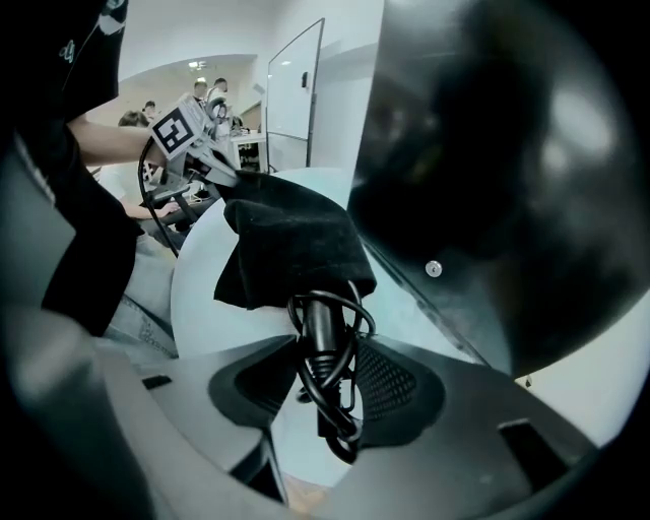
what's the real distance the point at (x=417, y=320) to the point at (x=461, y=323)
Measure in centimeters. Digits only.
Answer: 6
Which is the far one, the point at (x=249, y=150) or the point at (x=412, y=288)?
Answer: point at (x=249, y=150)
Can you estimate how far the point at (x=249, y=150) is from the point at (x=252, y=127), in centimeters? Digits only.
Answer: 46
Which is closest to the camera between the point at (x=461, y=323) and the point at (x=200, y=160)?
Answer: point at (x=461, y=323)
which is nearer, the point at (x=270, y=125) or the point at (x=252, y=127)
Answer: point at (x=270, y=125)
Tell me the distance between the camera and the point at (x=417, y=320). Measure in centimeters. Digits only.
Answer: 19
